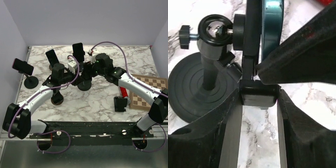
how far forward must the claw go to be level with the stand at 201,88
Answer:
About 8.1 centimeters.
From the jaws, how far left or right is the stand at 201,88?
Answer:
8.9 centimeters left.
